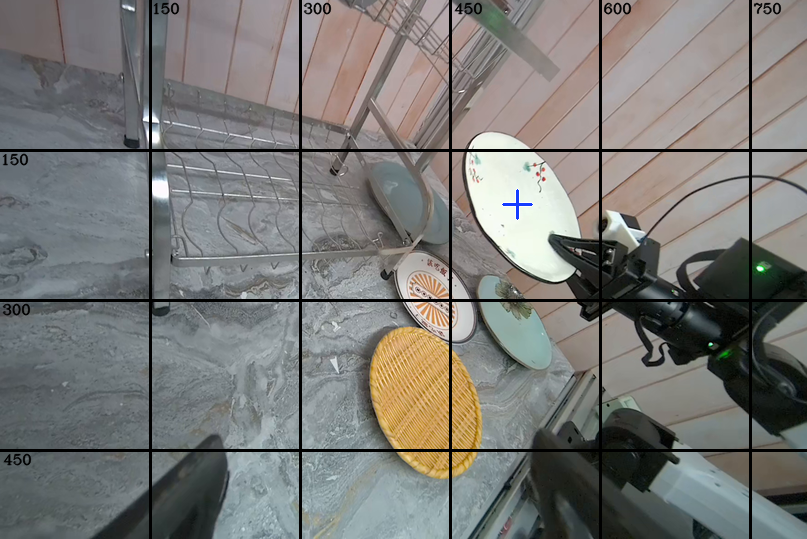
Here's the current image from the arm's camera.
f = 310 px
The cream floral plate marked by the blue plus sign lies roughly 41 cm from the fingertips.
